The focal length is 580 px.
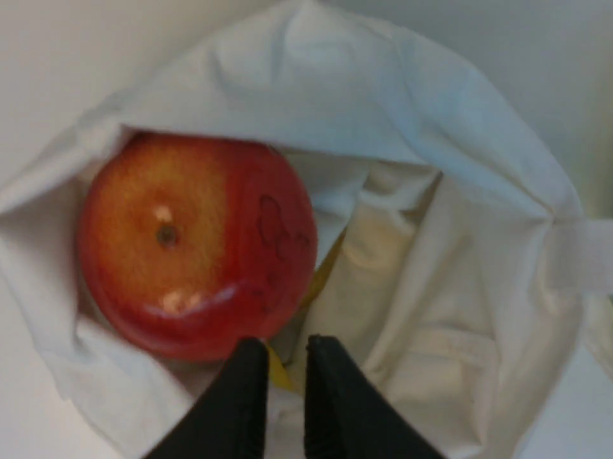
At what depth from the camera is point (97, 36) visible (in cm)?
28.2

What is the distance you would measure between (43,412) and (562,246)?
0.817 ft

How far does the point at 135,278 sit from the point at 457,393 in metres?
0.133

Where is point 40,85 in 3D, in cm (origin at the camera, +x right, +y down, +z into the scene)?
(-13.1, -7.1, 27.9)

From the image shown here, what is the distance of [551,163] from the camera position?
0.210m

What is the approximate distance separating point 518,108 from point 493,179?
12.1cm

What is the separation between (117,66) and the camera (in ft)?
0.932

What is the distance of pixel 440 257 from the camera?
254 mm

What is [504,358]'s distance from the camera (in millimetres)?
215

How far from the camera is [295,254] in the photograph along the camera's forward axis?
18.2cm

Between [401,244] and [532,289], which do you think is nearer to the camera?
[532,289]

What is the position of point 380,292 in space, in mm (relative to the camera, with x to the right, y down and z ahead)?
(36, 31, 283)

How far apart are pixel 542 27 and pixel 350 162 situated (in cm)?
14.8

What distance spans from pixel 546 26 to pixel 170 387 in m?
0.272

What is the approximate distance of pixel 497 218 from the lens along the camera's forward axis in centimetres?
22.7

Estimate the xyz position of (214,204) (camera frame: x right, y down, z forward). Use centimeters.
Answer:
(-2.7, -0.7, 16.6)

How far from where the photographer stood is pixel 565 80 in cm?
31.9

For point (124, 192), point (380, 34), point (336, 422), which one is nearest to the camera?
point (336, 422)

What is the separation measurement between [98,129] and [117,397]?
8.5cm

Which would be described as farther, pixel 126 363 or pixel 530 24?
pixel 530 24

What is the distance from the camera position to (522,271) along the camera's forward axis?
212 mm

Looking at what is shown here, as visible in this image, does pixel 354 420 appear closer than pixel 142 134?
Yes

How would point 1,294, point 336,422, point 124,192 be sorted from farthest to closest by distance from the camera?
point 1,294 → point 124,192 → point 336,422
